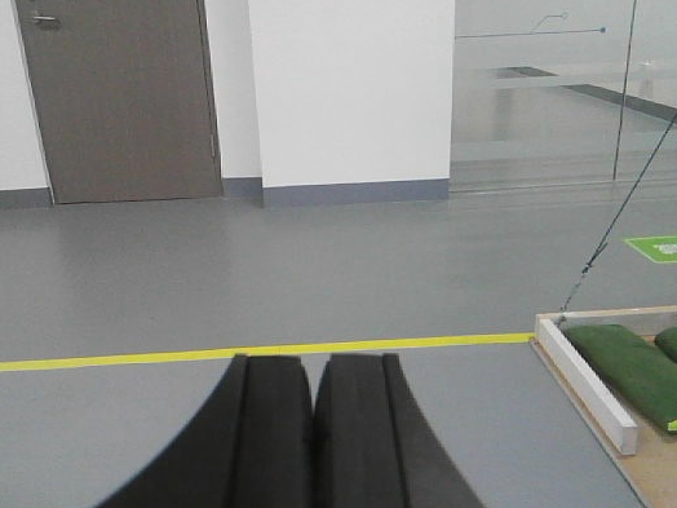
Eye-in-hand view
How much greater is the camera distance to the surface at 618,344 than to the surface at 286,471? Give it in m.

1.65m

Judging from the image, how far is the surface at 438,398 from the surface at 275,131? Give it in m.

1.84m

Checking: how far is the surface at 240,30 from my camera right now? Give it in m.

3.18m

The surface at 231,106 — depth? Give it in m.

3.32m

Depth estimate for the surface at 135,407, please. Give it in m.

1.70m

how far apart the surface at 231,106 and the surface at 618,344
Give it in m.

2.28m

